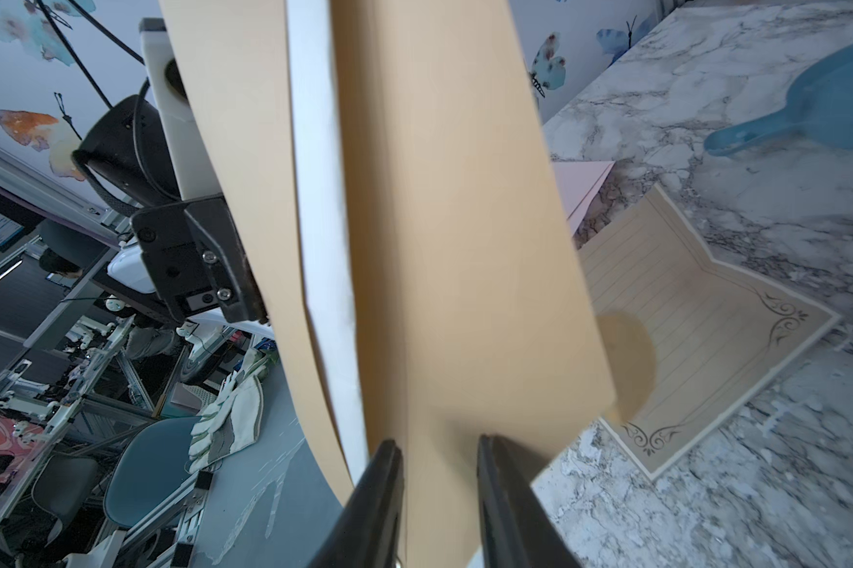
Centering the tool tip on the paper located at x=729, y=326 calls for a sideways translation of 10 inches to the right.
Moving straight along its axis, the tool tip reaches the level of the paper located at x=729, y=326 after 7 inches.
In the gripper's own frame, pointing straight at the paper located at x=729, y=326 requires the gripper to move down.
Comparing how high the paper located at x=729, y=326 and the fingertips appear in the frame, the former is higher.
